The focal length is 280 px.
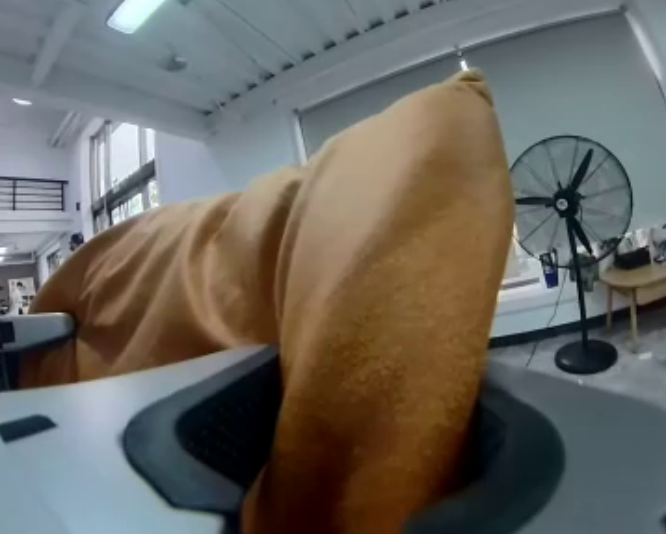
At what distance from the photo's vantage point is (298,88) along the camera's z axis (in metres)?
2.413

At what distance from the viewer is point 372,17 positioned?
178.9cm

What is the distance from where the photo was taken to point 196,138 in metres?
2.927

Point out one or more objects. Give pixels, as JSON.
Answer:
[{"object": "fabric", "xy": [363, 412]}]

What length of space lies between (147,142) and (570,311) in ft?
20.339

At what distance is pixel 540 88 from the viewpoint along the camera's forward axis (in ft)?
5.584

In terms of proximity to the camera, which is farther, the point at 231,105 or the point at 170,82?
the point at 231,105

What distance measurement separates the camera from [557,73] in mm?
1604

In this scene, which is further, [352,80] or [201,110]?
[201,110]

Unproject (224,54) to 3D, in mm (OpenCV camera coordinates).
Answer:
(-984, -1809, 1933)

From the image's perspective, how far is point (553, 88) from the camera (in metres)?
1.654

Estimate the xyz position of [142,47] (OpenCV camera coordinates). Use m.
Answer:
(-1.543, -1.647, 1.547)

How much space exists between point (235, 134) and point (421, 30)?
7.329 feet

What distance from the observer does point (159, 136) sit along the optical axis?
348.2 centimetres

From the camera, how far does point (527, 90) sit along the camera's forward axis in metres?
1.755

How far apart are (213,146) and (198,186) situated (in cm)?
54.9

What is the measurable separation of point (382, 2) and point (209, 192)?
272.6 cm

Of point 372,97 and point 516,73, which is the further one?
point 372,97
